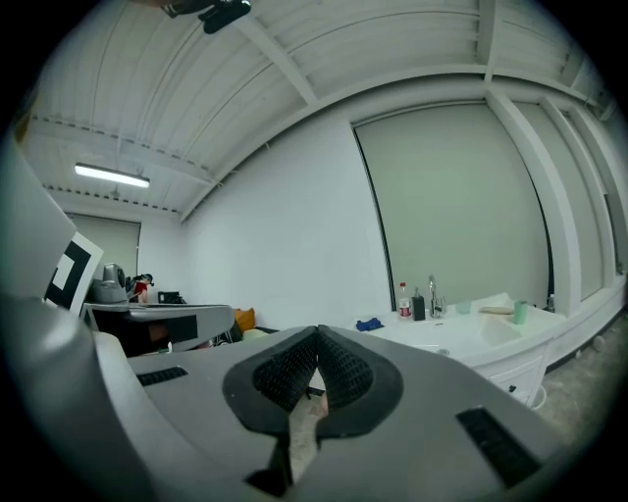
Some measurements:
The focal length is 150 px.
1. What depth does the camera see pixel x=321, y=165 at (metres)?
1.3 m
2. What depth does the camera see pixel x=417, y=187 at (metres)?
1.1 m
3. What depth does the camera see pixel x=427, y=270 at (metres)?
1.0 m
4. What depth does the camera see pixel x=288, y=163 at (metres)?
1.5 m
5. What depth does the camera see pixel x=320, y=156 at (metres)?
1.3 m
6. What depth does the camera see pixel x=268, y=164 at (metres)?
1.7 m
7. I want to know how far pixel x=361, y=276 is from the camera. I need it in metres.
1.0 m
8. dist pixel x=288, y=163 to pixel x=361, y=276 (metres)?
1.4 m
